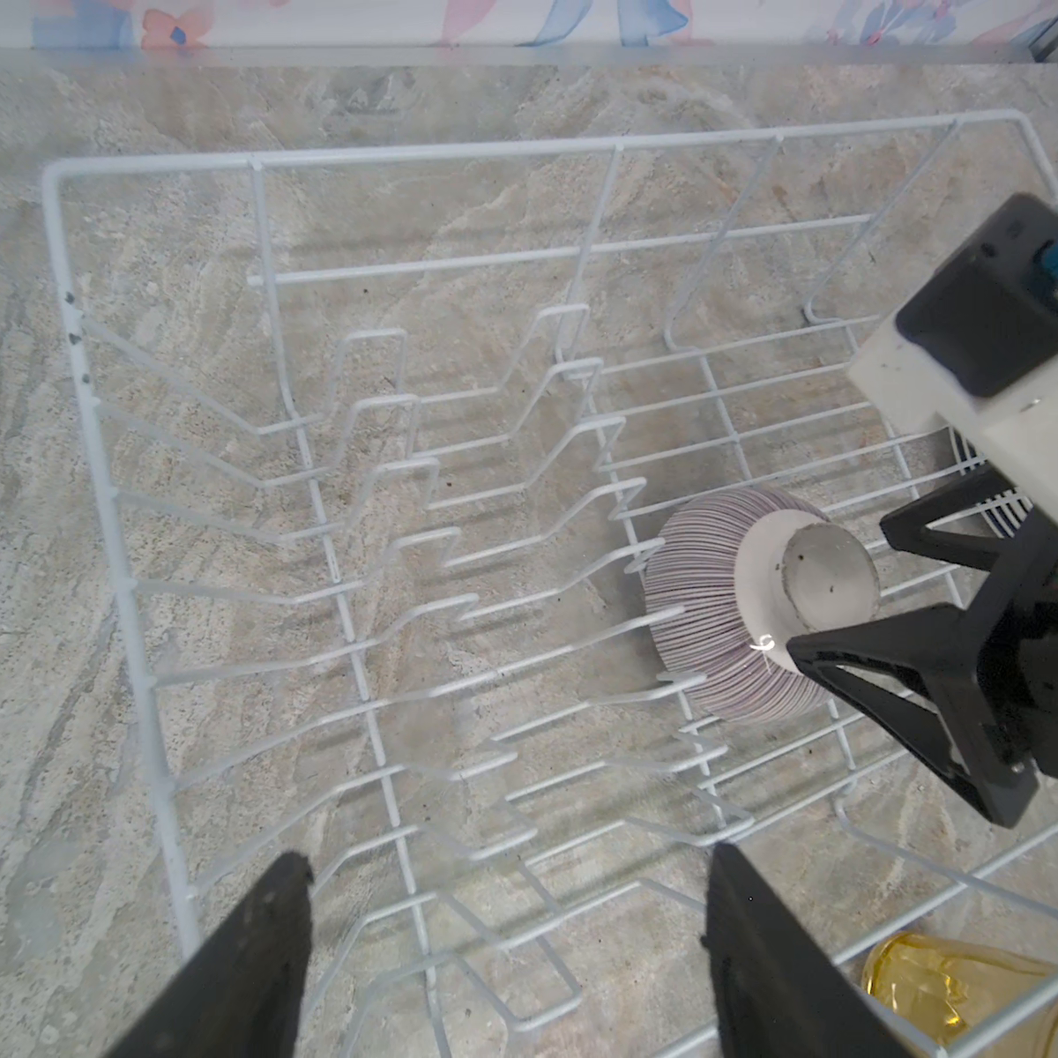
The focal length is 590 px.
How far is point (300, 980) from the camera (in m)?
0.086
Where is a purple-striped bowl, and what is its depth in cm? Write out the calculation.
Pixel: (720, 596)
Edges: (694, 698), (810, 504)
Apparent span = sqrt((810 - 694)**2 + (698 - 504)**2) = 226 px
Real span ~ 9.9 cm
Distance from the camera = focal length * real span / apparent span = 590 * 9.9 / 226 = 25.8 cm
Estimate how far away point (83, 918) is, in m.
0.234
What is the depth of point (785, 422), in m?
0.359
